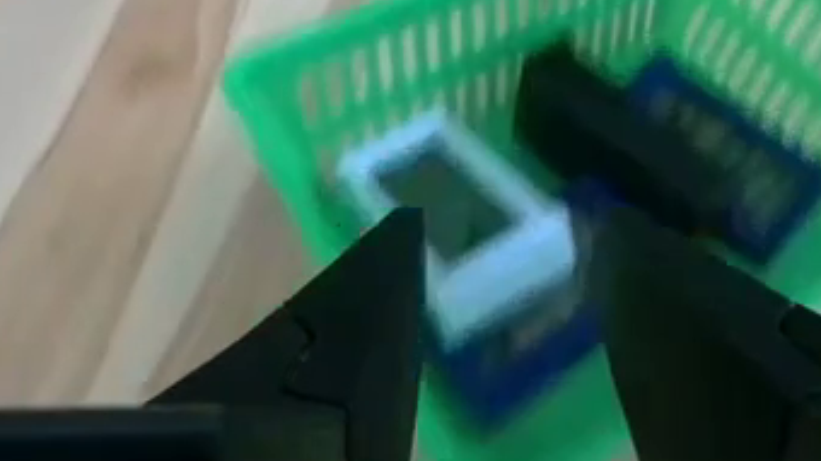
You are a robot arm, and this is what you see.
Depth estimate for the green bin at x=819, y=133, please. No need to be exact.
About 22 centimeters.

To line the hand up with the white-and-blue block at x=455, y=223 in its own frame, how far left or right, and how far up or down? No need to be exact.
Move 1 centimeter to the left and 3 centimeters down.

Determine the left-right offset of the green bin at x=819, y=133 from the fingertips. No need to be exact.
9 centimeters to the right.

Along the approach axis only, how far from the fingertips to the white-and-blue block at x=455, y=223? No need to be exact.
About 7 centimeters.

